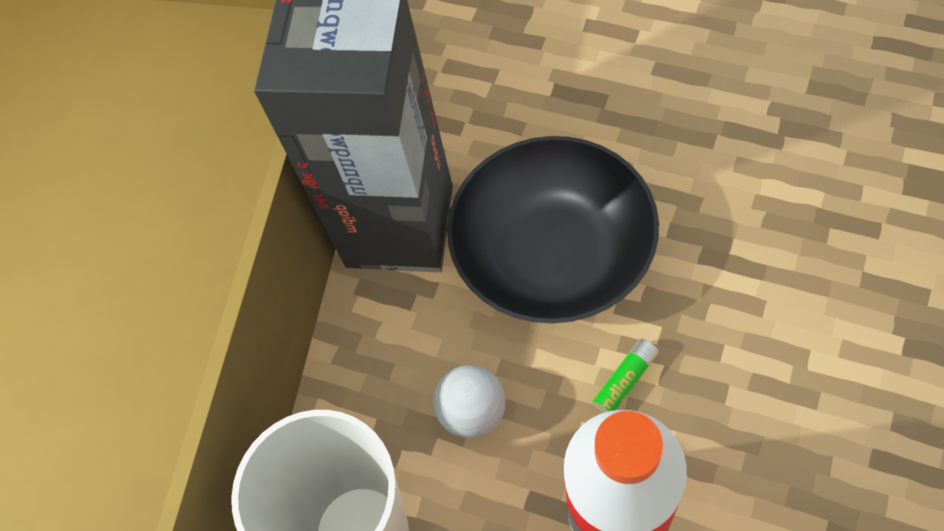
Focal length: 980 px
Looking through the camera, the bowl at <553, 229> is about 64.1 cm away.
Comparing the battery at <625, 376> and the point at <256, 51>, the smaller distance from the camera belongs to the battery at <625, 376>.
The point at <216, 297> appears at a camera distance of 64.7 cm.
